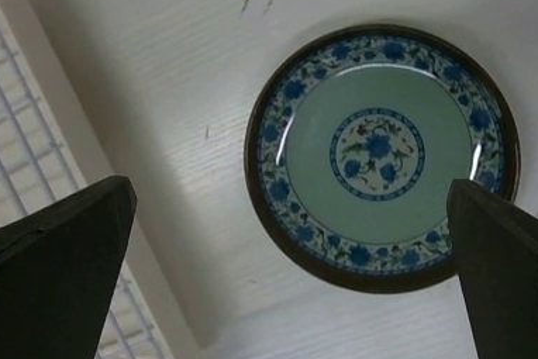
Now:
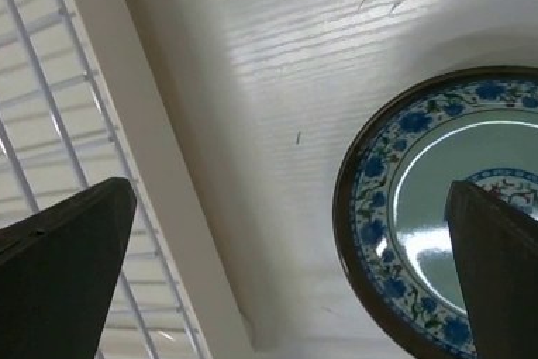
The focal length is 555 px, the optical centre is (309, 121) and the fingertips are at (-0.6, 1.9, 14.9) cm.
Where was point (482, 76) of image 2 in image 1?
[333, 40]
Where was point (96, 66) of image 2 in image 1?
[39, 94]
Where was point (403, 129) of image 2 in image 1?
[287, 96]
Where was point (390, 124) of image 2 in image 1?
[277, 93]
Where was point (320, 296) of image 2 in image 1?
[244, 270]
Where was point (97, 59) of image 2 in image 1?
[40, 87]
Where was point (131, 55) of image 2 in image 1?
[62, 88]
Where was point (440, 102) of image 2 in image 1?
[309, 68]
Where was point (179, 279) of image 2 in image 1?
[131, 277]
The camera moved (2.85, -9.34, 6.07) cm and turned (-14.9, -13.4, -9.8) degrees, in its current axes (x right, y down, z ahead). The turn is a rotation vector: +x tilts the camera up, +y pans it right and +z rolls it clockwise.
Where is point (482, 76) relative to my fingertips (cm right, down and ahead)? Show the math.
In image 1: (333, 40)
Lens distortion: small
Without the rotation = (333, 40) rotated by (14.9, 13.4, 9.8) degrees = (503, -106)
Disparity in y = -106 - 76 = -182 px
Pixels from centre = -106 - 121 = -227 px
Depth = (focal length * move down - pixels from centre * move ahead) / disparity = (555 * (-9.34) - (-227) * 6.07) / (-182) = (-5183.7 - (-1377.89)) / (-182) = -3805.81 / (-182) = 20.9 cm
Right of the camera = (x - centre x) * depth / focal length = (482 - 309) * 20.9 / 555 = 6.5 cm
Down from the camera = (y - centre y) * depth / focal length = (76 - 121) * 20.9 / 555 = -1.7 cm
From the fingertips = (right, down, depth) - fingertips = (6.5, -1.7, 20.9) - (-0.6, 1.9, 14.9) = (7.1, -3.6, 6.0) cm
If I closed now, would that point be between the fingertips? no
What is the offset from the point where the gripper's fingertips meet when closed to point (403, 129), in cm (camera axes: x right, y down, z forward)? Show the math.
In image 1: (287, 96)
Lens distortion: small
Without the rotation = (287, 96) rotated by (14.9, 13.4, 9.8) degrees = (438, -48)
Disparity in y = -48 - 129 = -177 px
Pixels from centre = -48 - 121 = -169 px
Depth = (focal length * move down - pixels from centre * move ahead) / disparity = (555 * (-9.34) - (-169) * 6.07) / (-177) = (-5183.7 - (-1025.83)) / (-177) = -4157.87 / (-177) = 23.5 cm
Right of the camera = (x - centre x) * depth / focal length = (403 - 309) * 23.5 / 555 = 4.0 cm
Down from the camera = (y - centre y) * depth / focal length = (129 - 121) * 23.5 / 555 = 0.3 cm
From the fingertips = (right, down, depth) - fingertips = (4.0, 0.3, 23.5) - (-0.6, 1.9, 14.9) = (4.6, -1.6, 8.6) cm
If I closed now, would that point be between the fingertips? no
